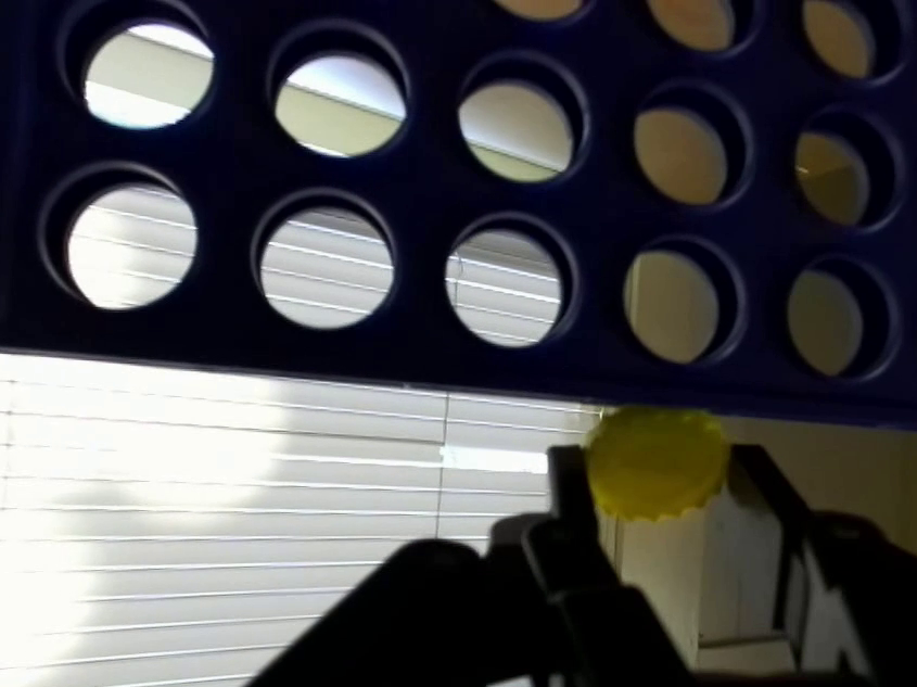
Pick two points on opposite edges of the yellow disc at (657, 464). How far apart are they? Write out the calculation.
Physical size: about 2.3 cm
Edges: (657, 408), (657, 521)
Apparent size = 521 - 408 = 113 px
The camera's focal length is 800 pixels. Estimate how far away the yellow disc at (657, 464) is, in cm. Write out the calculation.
Distance from the camera = focal length * physical size / apparent size = 800 * 2.3 / 113 = 16.3 cm
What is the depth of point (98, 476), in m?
0.559
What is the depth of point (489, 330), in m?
0.727
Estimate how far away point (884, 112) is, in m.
0.174
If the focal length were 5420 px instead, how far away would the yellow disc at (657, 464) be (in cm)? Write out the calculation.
Distance from the camera = focal length * physical size / apparent size = 5420 * 2.3 / 113 = 110.3 cm
